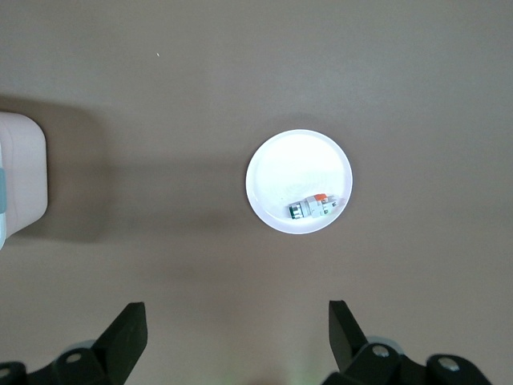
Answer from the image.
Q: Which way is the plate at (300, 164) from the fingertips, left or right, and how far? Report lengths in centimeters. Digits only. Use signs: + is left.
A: -8.9
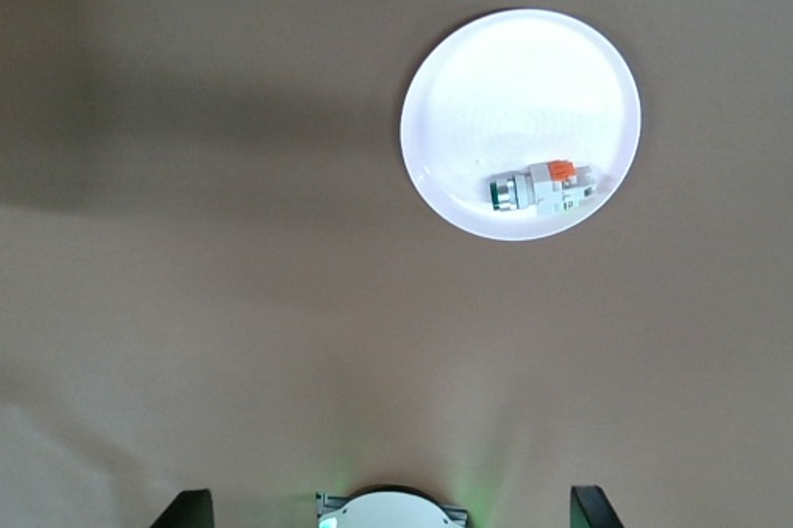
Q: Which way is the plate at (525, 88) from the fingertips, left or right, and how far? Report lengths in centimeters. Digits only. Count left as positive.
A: -8.5
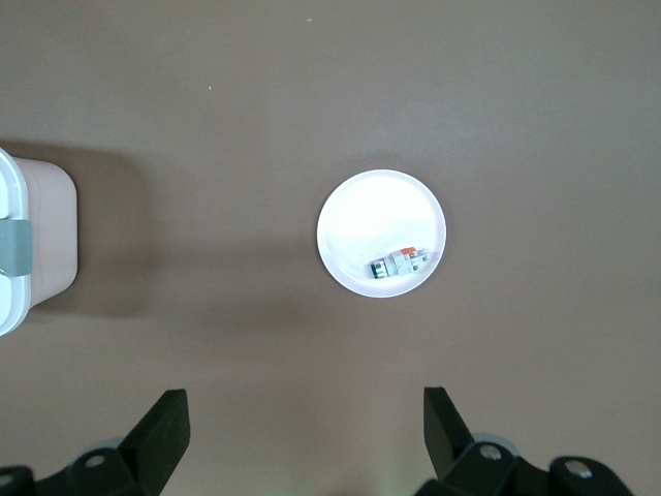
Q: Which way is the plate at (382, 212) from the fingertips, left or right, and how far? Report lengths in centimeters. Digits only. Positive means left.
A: -8.8
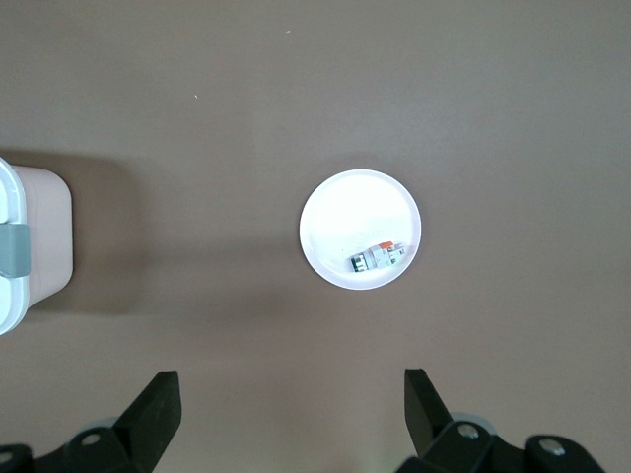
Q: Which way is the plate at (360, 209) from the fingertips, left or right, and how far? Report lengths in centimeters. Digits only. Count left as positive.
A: -8.1
